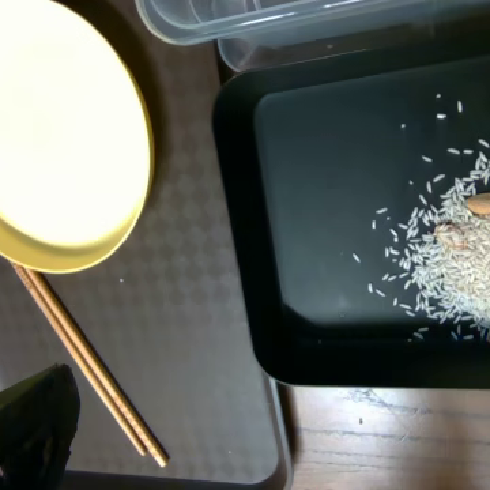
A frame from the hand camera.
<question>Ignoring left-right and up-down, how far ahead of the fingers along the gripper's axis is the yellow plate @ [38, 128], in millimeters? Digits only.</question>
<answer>248</answer>
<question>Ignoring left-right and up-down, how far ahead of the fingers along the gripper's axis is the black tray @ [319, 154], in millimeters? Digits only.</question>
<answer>198</answer>
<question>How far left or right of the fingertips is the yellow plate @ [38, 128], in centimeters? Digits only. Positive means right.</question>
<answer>-18.3</answer>
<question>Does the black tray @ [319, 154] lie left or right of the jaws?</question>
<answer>right</answer>
